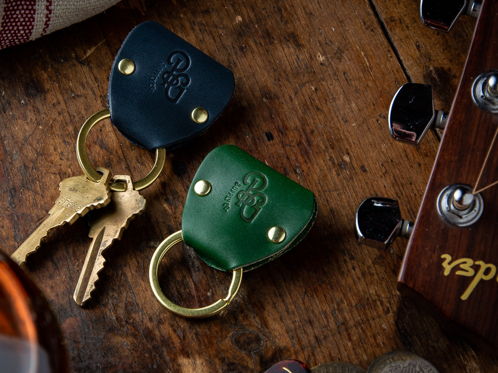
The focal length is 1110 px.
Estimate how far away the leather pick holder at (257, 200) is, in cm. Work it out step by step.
Endpoints: (193, 177), (300, 241)
Actual size: about 4.4 cm
Apparent size = sqrt((300 - 193)^2 + (241 - 177)^2) = 125 px
Depth = focal length * actual size / apparent size = 1110 * 4.4 / 125 = 39.1 cm
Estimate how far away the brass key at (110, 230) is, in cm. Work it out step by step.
Endpoints: (133, 189), (73, 297)
Actual size: about 4.5 cm
Apparent size = sqrt((133 - 73)^2 + (297 - 189)^2) = 124 px
Depth = focal length * actual size / apparent size = 1110 * 4.5 / 124 = 40.3 cm
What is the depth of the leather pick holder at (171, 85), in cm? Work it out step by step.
Endpoints: (115, 56), (213, 122)
Actual size: about 4.3 cm
Apparent size = sqrt((213 - 115)^2 + (122 - 56)^2) = 118 px
Depth = focal length * actual size / apparent size = 1110 * 4.3 / 118 = 40.4 cm
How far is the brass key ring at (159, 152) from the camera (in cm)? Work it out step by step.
Endpoints: (81, 127), (155, 180)
Actual size: about 3.3 cm
Apparent size = sqrt((155 - 81)^2 + (180 - 127)^2) = 91 px
Depth = focal length * actual size / apparent size = 1110 * 3.3 / 91 = 40.3 cm
